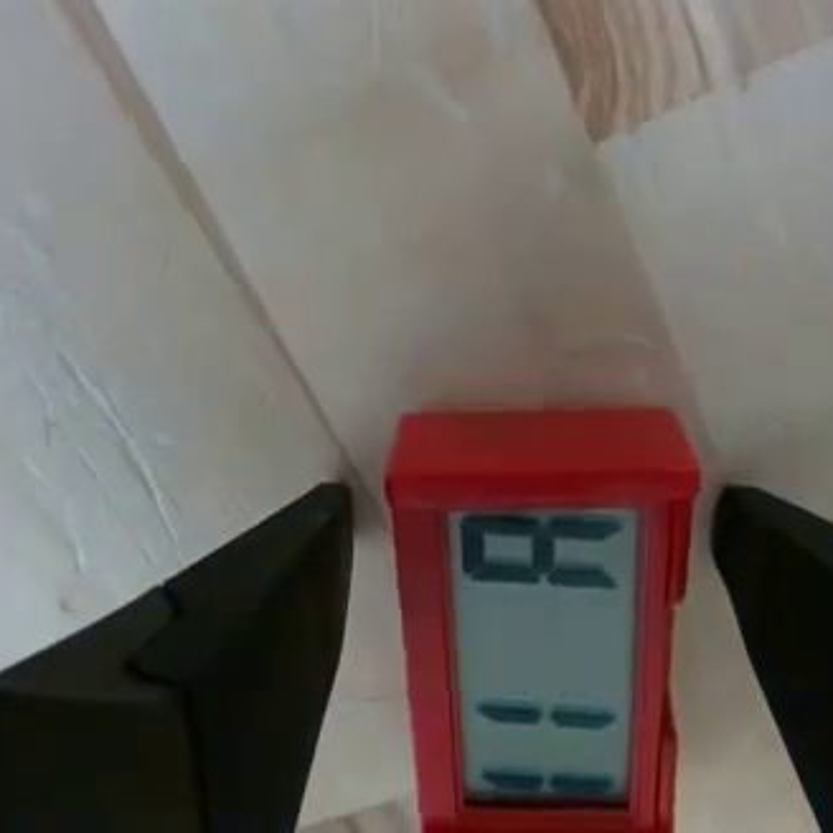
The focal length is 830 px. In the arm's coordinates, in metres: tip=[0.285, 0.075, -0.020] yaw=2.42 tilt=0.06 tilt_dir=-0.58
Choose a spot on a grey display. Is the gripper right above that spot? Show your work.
Grey display: pixel (544, 562)
Where the gripper would land: (542, 520)
Offset right in the image ~ 0.000 m
Offset up in the image ~ 0.005 m, ignoring height (the point only appears below the landing spot because of the viewpoint)
Image right, in the arm's axes = (cos(yaw), sin(yaw)) = (cos(2.42), sin(2.42)) = (-0.751, 0.661)
Image up, in the arm's axes = (-sin(yaw), cos(yaw)) = (-0.661, -0.751)
Move = offset right * image right + offset up * image up = 0.000 * (-0.751, 0.661) + 0.005 * (-0.661, -0.751) = (-0.003, -0.004) m
New position = tip + move = (0.285, 0.075) + (-0.003, -0.004) = (0.282, 0.071) m
Distance to move = sqrt((-0.003)**2 + (-0.004)**2) = 0.005 m
Lined up (within 0.02 m)? 0.005 < 0.02, so yes
